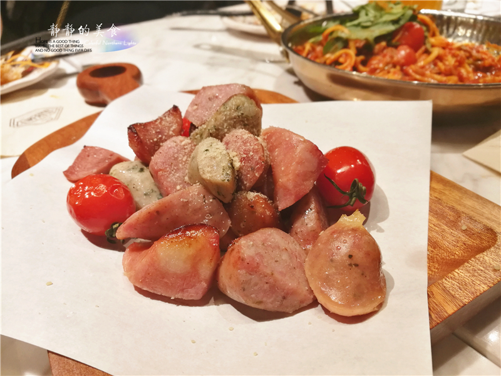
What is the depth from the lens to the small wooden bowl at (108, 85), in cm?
38.0
